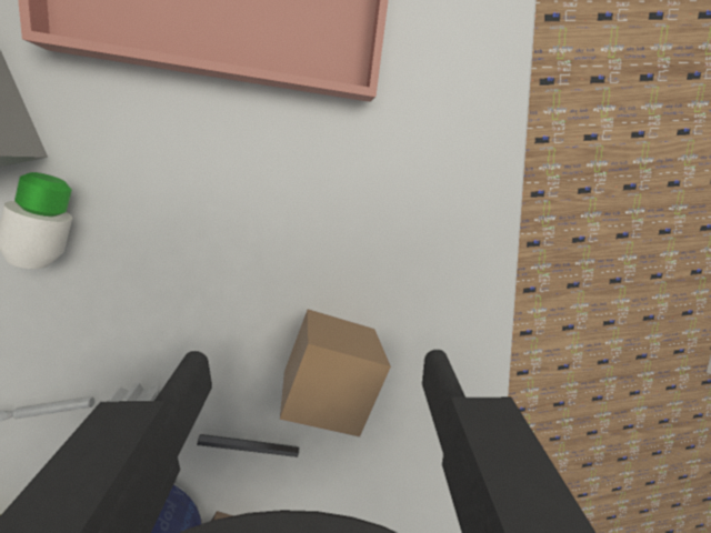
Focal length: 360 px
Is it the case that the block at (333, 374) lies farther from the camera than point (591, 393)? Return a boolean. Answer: False
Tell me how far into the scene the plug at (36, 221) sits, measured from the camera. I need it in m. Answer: Roughly 0.135 metres from the viewpoint.
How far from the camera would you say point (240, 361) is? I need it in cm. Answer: The depth is 18.3 centimetres.
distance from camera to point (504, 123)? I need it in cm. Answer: It's 16.8 centimetres away.
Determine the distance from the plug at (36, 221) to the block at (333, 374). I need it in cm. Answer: About 12.8 centimetres, straight-line.
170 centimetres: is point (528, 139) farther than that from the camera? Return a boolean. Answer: False
